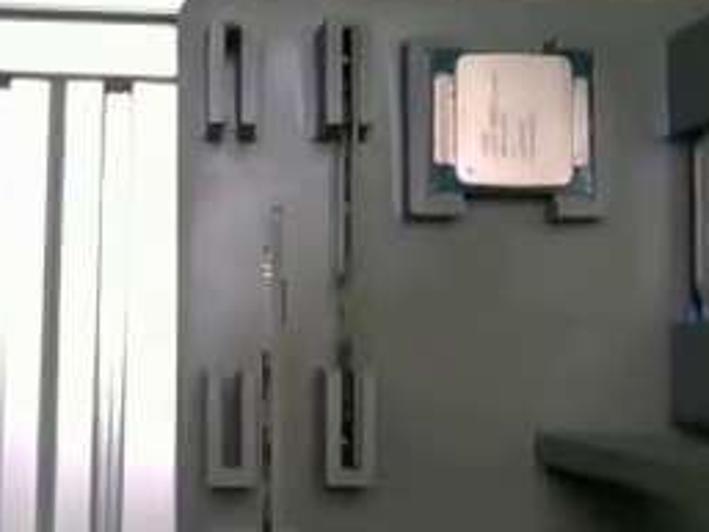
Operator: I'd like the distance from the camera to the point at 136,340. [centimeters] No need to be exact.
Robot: 35 cm
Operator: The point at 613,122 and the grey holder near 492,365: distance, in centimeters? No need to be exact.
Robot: 9 cm
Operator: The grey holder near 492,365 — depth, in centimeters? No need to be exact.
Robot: 36 cm
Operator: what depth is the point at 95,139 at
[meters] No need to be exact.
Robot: 0.36 m
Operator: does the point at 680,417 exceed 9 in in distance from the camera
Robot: yep
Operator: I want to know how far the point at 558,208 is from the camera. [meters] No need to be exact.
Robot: 0.36 m
